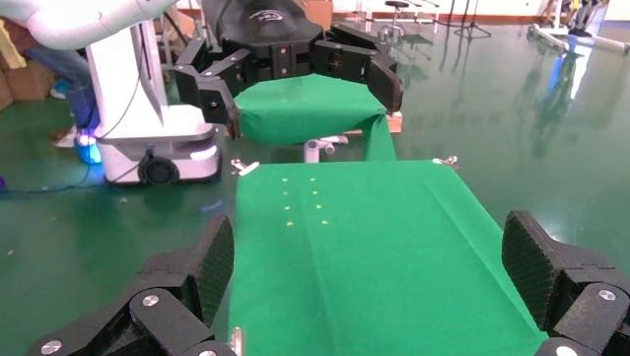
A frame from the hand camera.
Q1. in the picture how much farther away the spot at pixel x=62, y=99 is than the spot at pixel x=401, y=349
(Unit: m) Answer in JSON.
A1. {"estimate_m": 2.6}

Q2. In this picture, how far from the camera is the spot at pixel x=283, y=127 (m)? Answer in JSON.
A2. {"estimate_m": 1.6}

Q3. Could you check if the spot at pixel x=35, y=201 is closer to the camera than 1.1 metres? Answer in JSON.
A3. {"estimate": false}

